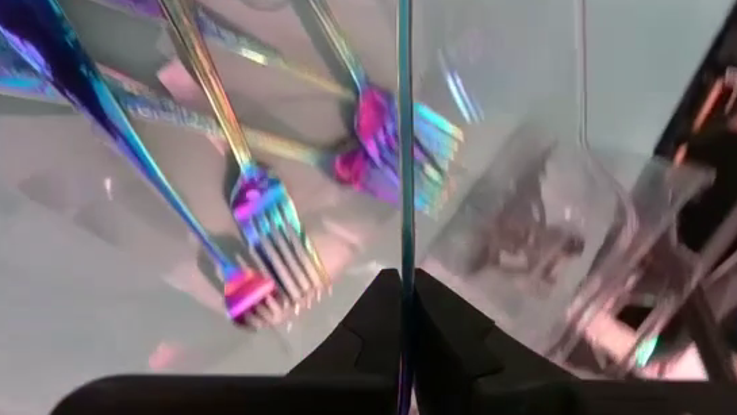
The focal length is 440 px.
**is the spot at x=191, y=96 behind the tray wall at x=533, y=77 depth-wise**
No.

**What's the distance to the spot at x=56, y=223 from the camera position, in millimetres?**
About 143 mm.

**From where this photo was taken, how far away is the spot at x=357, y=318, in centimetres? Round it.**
8 cm, roughly.

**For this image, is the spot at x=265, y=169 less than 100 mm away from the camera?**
No.

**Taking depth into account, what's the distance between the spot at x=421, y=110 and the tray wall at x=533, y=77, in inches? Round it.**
Somewhere around 4 in.

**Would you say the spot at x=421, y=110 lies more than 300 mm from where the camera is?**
No.

